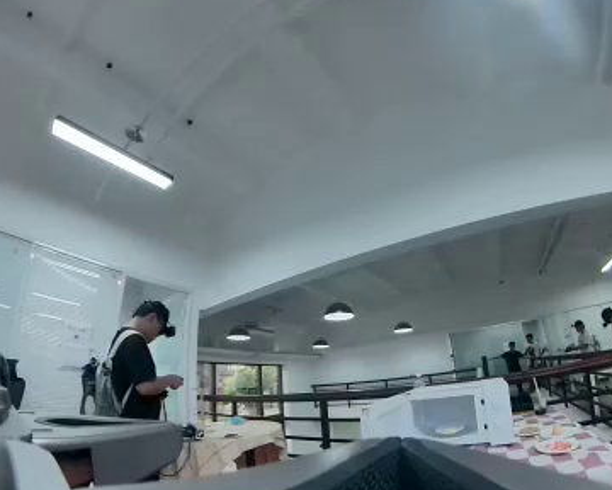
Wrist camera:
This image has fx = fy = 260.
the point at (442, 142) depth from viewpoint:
2.0 meters
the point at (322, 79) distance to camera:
2.1 meters
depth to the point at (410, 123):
2.2 meters
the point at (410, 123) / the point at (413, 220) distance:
1.0 meters
